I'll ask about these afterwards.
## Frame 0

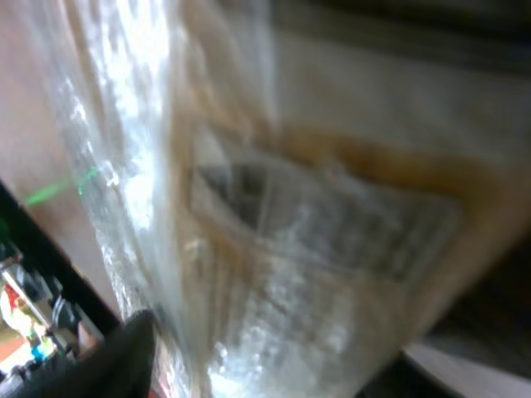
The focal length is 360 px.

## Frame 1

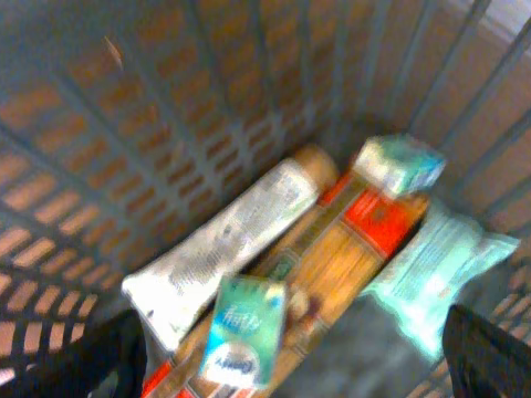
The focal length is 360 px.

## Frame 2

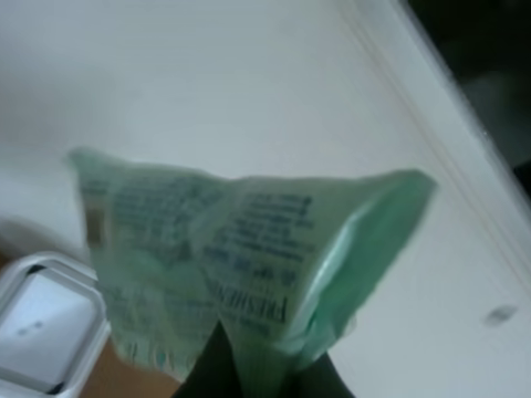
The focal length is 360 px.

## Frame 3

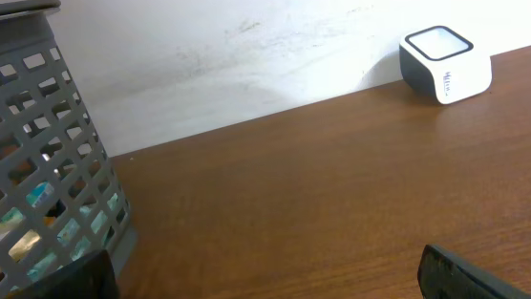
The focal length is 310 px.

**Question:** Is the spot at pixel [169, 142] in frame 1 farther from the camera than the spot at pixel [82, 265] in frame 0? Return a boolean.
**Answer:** false

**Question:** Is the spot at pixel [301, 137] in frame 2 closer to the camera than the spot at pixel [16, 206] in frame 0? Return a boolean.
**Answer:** true

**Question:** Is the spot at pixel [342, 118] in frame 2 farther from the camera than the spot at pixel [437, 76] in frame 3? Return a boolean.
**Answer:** false

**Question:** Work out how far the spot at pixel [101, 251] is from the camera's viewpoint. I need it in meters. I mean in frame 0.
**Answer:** around 0.249 m

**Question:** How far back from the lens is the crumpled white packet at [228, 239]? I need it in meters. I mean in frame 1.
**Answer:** around 0.325 m

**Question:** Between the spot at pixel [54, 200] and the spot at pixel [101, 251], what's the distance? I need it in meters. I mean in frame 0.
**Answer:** around 0.061 m

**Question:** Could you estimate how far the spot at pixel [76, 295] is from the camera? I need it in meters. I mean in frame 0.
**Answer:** around 0.372 m

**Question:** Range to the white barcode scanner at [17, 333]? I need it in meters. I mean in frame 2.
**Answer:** around 0.258 m

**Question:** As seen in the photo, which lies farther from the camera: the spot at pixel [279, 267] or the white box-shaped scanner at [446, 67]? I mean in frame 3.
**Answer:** the white box-shaped scanner at [446, 67]

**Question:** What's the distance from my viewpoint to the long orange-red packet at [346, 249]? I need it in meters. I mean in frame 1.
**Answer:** around 0.307 m

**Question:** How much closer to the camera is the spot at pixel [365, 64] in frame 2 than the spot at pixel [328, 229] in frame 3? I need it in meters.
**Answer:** 0.114 m

